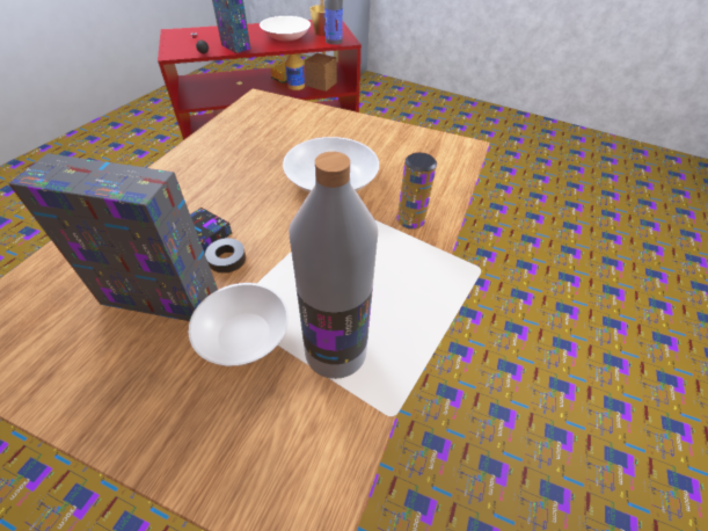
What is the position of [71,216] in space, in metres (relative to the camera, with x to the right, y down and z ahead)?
(-0.326, -0.057, 0.459)

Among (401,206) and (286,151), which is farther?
(286,151)

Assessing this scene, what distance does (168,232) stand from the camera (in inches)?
18.48

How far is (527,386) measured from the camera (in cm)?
146.0

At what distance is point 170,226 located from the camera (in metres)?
0.472

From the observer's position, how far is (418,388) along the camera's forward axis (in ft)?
4.735

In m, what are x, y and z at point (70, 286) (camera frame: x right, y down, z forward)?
(-0.448, 0.034, 0.628)

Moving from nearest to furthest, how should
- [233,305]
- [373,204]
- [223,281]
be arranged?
[233,305] → [223,281] → [373,204]

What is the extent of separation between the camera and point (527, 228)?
2031 mm

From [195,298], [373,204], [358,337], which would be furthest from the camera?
[373,204]

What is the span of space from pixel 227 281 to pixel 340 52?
135.4cm

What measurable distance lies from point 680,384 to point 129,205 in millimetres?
1870

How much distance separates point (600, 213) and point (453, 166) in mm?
1666

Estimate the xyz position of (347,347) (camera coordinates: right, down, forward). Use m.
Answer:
(-0.008, 0.098, 0.479)

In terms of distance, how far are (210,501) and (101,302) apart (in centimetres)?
34.2

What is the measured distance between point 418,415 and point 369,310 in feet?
3.445

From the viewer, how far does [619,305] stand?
1.719 m

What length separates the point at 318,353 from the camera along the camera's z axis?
49.4 cm

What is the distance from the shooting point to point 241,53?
1.320 metres

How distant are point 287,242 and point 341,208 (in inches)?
14.75

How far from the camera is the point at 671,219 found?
2.108m

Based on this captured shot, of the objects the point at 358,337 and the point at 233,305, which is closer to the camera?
the point at 358,337

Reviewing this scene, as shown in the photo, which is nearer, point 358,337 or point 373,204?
point 358,337
